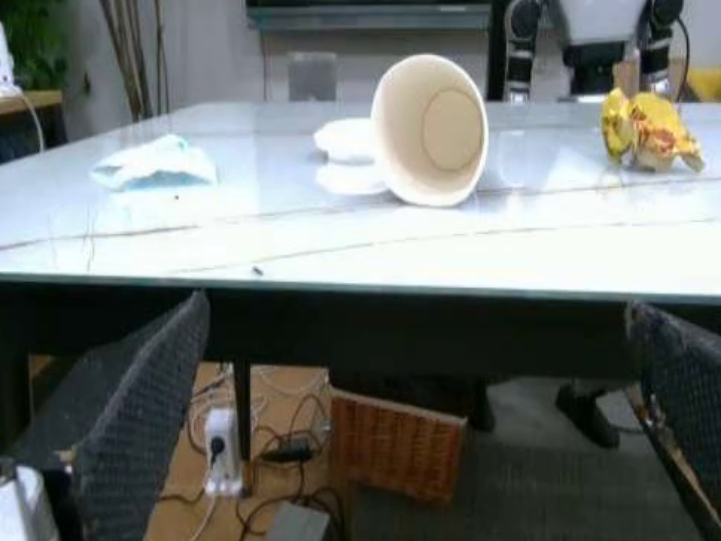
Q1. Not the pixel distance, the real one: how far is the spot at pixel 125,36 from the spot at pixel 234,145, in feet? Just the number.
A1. 7

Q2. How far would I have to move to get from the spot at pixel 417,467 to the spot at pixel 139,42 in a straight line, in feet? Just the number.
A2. 7

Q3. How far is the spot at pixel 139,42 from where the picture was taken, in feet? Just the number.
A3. 8

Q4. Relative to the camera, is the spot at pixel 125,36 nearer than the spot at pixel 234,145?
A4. No.

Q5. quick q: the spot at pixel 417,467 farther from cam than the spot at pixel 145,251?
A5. Yes.

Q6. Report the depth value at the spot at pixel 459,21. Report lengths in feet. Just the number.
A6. 8

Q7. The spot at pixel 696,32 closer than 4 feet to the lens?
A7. No.

